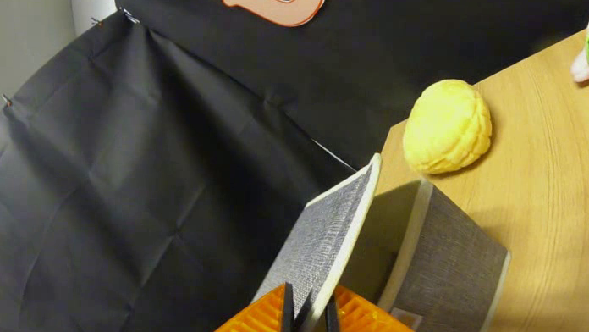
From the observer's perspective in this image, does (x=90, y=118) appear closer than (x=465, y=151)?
No

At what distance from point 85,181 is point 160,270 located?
0.443m

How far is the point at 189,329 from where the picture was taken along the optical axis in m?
0.702

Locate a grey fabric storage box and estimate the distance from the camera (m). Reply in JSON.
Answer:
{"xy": [449, 268], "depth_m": 0.160}

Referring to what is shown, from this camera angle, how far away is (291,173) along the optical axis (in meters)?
0.936

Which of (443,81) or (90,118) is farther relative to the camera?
(90,118)

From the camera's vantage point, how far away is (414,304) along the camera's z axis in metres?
0.139

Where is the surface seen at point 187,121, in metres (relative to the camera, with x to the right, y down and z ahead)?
(-0.373, -0.177, 0.906)

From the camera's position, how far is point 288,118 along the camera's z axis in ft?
3.276

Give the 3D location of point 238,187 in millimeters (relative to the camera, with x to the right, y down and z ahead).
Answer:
(-186, 81, 899)

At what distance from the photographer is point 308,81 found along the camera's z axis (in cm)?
85.6

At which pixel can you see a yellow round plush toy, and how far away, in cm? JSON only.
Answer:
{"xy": [448, 125], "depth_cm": 33.7}

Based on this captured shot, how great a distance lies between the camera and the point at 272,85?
0.974 metres

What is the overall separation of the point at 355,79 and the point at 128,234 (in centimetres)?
89.0

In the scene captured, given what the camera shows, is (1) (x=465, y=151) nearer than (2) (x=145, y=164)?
Yes

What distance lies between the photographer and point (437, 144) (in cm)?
34.8

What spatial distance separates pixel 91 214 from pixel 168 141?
404 mm

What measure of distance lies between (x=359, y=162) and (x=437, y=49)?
1.924 feet

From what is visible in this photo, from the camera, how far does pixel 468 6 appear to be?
0.375 m
